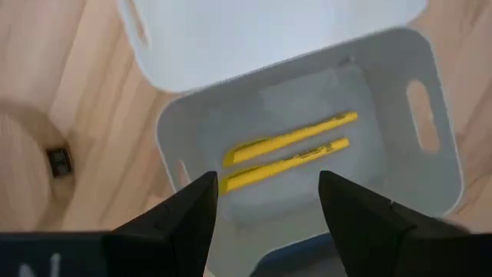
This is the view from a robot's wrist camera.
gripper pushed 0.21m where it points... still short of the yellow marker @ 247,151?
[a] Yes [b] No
b

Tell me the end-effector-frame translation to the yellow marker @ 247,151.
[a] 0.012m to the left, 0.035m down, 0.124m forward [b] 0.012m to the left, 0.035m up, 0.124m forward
a

